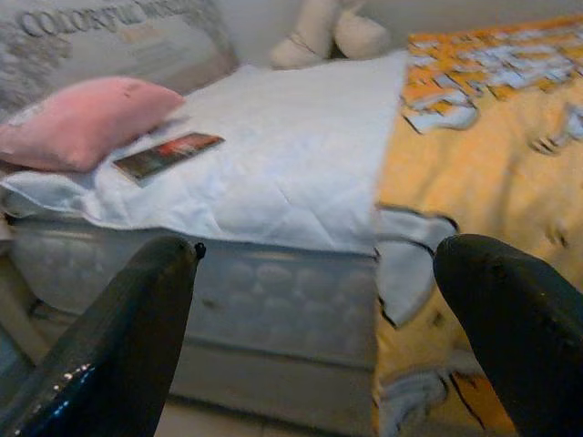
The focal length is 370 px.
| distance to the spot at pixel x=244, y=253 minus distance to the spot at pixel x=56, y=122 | -14.1 centimetres |
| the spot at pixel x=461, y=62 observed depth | 101.4 centimetres |
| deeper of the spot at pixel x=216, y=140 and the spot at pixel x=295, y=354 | the spot at pixel x=216, y=140 |
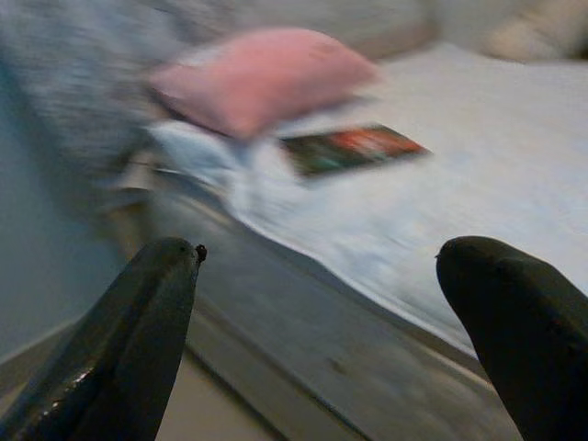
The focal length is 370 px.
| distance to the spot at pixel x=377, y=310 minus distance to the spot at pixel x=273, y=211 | -9.2 centimetres |
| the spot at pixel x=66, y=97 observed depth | 63.8 centimetres |
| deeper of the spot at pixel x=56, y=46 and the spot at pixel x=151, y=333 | the spot at pixel x=56, y=46 |
